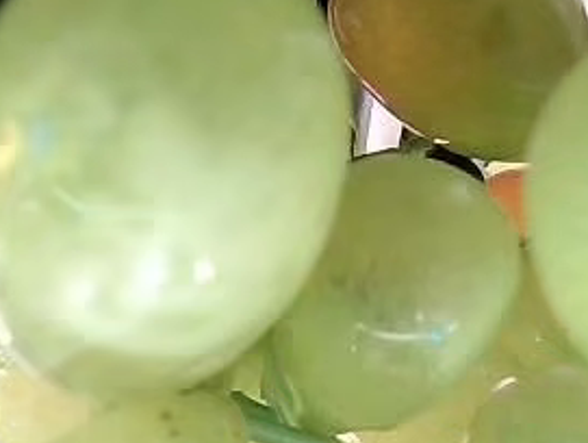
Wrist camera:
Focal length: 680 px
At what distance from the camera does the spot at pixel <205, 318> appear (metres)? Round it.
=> ~0.05 m
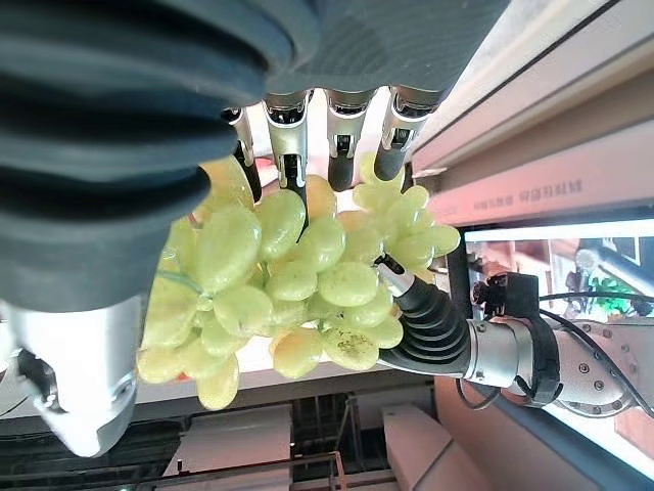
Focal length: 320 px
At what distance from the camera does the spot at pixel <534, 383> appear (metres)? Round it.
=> ~0.22 m
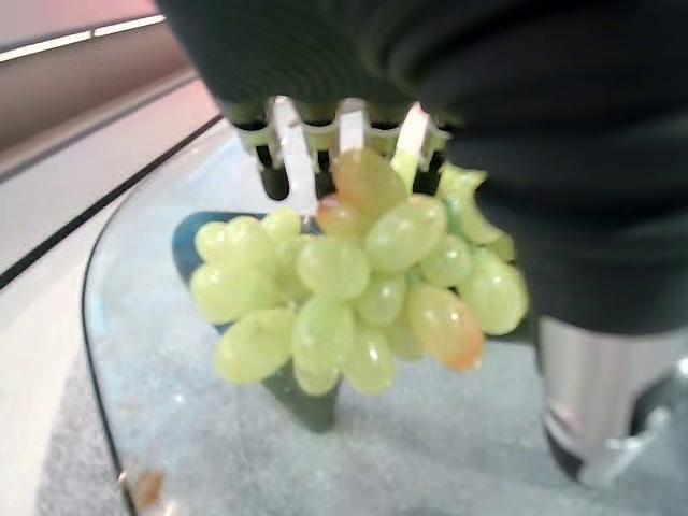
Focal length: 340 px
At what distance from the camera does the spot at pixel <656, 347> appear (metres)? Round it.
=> ~0.07 m
